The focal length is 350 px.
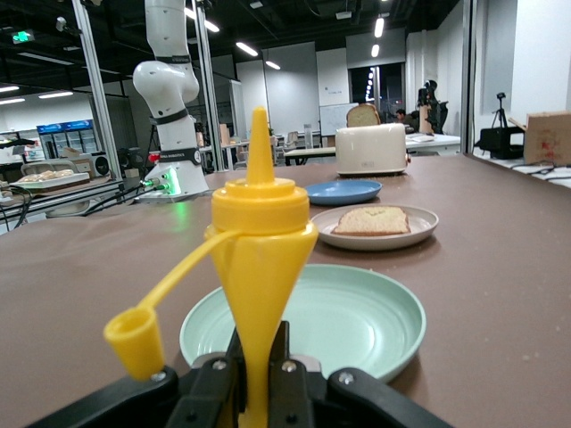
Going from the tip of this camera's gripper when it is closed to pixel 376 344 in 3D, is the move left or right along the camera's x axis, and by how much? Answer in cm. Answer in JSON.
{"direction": "right", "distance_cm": 8.0}

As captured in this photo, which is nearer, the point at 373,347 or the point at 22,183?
the point at 373,347

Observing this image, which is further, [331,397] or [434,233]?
[434,233]

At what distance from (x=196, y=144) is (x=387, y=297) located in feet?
2.966

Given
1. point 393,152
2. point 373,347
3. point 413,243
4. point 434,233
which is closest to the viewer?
point 373,347

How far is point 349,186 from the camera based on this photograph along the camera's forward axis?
898 mm

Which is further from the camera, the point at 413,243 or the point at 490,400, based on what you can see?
the point at 413,243

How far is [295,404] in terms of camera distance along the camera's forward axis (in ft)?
0.301

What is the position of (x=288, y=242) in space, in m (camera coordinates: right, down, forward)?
(0.000, 0.009, 0.111)

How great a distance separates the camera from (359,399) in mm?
99

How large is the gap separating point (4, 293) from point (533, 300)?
61.6cm

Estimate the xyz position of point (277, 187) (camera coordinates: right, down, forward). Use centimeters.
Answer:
(-0.4, -0.9, 11.7)

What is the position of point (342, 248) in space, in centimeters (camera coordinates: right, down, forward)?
(7.9, 4.8, 50.6)

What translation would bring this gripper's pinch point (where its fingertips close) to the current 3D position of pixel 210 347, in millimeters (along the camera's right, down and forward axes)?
(-52, 46, 112)

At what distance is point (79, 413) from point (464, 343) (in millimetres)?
266

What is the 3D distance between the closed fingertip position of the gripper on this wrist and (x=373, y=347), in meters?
0.134

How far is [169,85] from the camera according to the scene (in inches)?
37.88

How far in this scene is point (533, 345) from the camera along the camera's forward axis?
0.849ft

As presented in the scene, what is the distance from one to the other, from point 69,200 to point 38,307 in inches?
56.93

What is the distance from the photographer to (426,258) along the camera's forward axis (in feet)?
1.443

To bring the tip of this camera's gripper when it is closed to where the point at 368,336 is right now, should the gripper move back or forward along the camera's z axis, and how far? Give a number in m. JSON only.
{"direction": "forward", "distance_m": 0.115}

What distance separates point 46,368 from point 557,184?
980 mm

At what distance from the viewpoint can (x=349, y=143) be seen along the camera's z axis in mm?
1146

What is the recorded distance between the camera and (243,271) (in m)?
0.112

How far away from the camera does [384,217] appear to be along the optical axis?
564 mm

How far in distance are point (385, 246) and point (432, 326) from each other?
179 millimetres

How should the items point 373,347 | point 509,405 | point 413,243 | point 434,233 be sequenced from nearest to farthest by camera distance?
point 509,405
point 373,347
point 413,243
point 434,233
